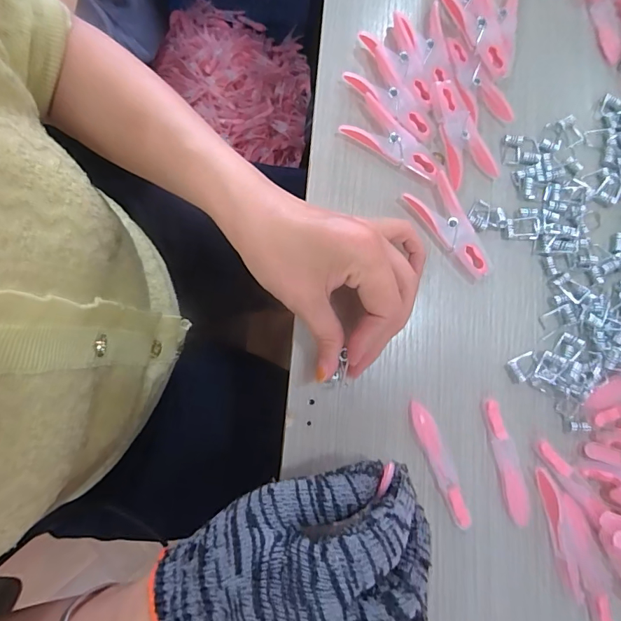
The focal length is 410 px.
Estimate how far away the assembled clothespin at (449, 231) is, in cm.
29.4
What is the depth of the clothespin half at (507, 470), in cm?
26.7
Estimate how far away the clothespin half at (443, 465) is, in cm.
26.6
